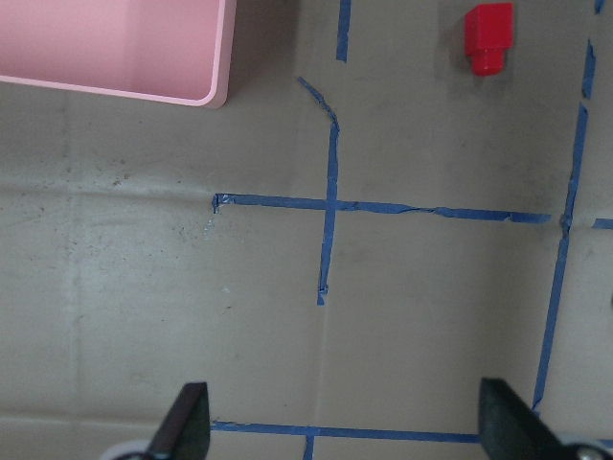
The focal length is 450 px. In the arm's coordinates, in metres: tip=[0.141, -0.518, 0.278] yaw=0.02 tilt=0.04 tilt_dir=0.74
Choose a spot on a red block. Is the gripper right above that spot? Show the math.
Red block: pixel (487, 36)
Going straight down, the gripper lands at: (312, 264)
Offset right in the picture ≈ 0.153 m
Offset up in the picture ≈ 0.203 m
Picture right, in the arm's axes = (cos(yaw), sin(yaw)) = (cos(0.02), sin(0.02)) = (1.000, 0.020)
Picture up, in the arm's axes = (-sin(yaw), cos(yaw)) = (-0.020, 1.000)
Move = offset right × picture right + offset up × picture up = 0.153 × (1.000, 0.020) + 0.203 × (-0.020, 1.000) = (0.149, 0.206) m
Target = tip + move = (0.141, -0.518) + (0.149, 0.206) = (0.290, -0.312) m
Length of the move = √(0.149² + 0.206²) = 0.254 m
Lined up (within 0.02 m)? 0.254 ≥ 0.02, so no
